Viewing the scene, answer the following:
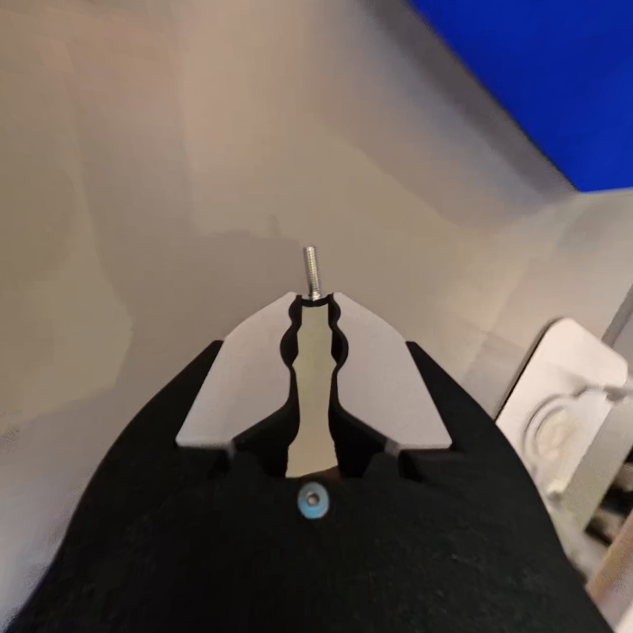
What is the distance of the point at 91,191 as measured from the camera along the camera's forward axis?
145 millimetres

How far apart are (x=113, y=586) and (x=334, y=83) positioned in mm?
231

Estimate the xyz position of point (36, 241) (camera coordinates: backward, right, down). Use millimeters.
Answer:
(-142, -150, -40)

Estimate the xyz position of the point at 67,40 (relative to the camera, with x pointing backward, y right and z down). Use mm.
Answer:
(-130, -122, -135)

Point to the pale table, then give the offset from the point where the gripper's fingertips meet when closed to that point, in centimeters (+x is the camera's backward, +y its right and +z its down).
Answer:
(137, 171), offset (-0.5, -10.0, -7.2)

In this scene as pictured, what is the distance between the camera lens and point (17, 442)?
6.24 inches

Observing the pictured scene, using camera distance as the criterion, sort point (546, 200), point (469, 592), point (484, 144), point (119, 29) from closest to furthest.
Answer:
1. point (469, 592)
2. point (119, 29)
3. point (484, 144)
4. point (546, 200)

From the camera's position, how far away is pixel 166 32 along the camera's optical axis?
0.140 metres

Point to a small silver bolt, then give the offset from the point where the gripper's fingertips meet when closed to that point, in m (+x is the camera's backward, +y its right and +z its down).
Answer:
[312, 270], offset (0.011, -0.001, -0.013)

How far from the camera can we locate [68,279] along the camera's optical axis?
0.150 metres

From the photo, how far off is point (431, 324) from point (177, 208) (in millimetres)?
209

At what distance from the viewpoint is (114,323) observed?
0.529ft

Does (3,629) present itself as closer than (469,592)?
No

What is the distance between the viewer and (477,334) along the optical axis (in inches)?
9.74

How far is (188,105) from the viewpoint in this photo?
0.149 meters

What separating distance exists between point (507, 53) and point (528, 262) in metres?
0.161

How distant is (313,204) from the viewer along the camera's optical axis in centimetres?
18.1

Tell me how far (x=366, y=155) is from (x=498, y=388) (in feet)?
0.832
